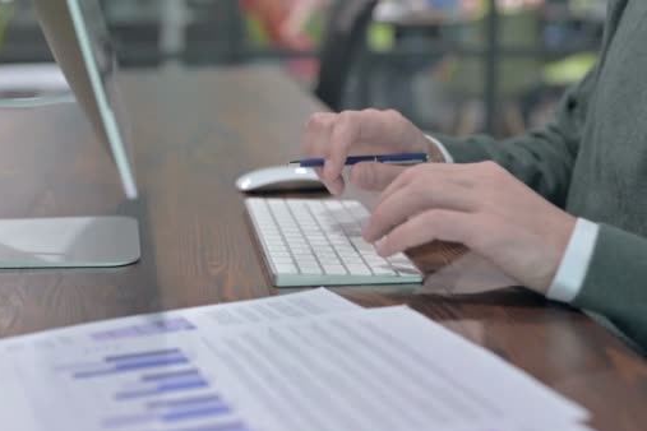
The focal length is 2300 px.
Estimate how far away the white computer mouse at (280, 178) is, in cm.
220.3
